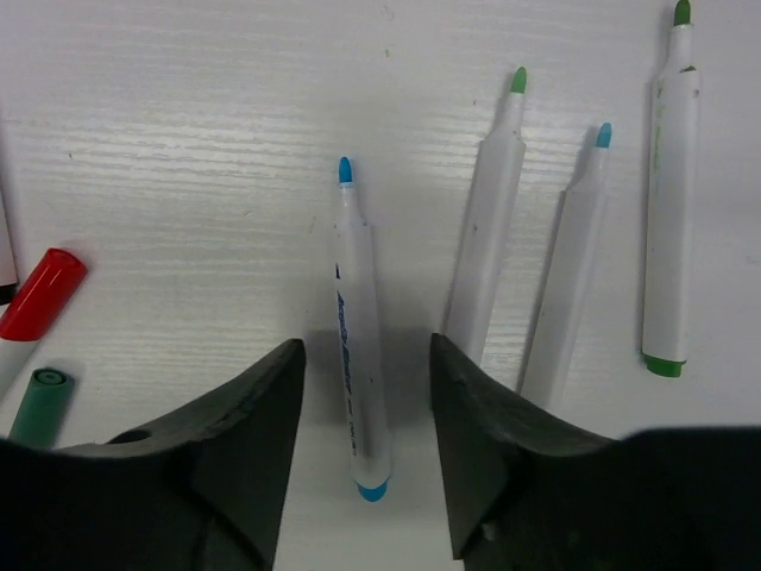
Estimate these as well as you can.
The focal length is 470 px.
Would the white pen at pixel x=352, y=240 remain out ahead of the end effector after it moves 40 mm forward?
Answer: no
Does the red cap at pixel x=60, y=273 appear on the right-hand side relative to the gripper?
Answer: no
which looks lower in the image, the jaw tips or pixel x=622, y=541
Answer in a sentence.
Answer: Pixel x=622, y=541 is lower in the image.
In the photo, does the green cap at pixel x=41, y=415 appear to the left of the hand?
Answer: yes
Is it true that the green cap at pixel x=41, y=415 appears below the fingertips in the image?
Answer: Yes.
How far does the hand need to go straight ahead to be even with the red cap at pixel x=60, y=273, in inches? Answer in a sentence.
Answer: The gripper's remaining advance to be level with the red cap at pixel x=60, y=273 is 0.6 in.
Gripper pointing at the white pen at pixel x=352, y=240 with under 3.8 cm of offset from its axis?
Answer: yes
